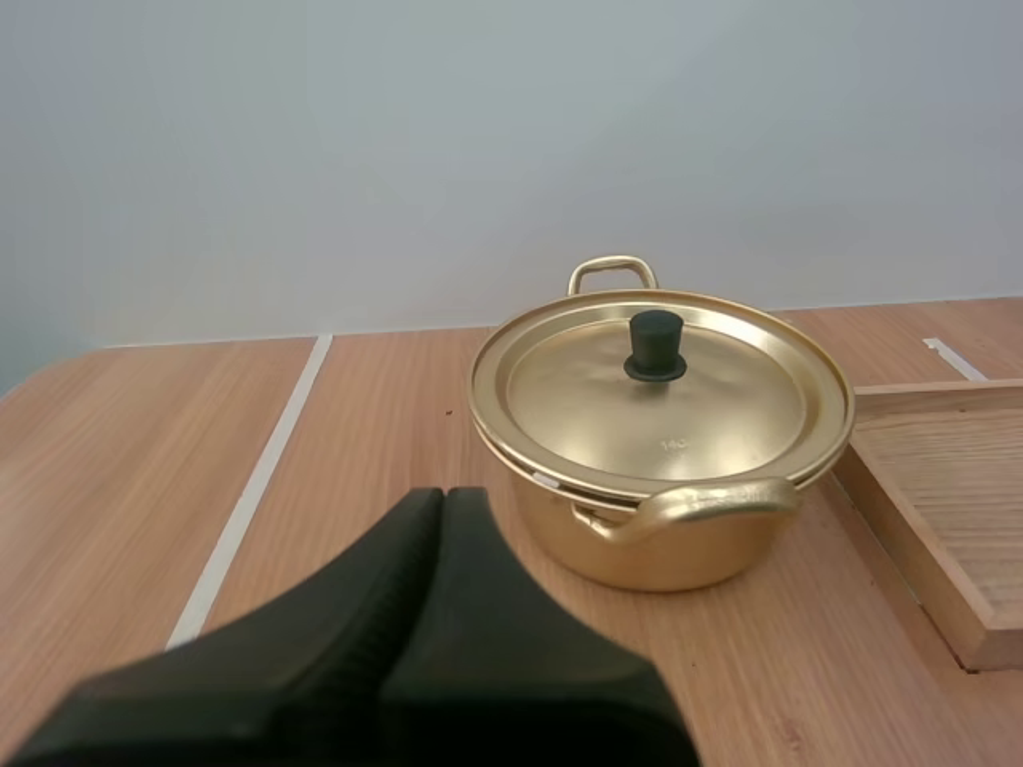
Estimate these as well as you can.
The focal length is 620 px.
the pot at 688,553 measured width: 17 cm.
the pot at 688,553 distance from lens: 25 cm.
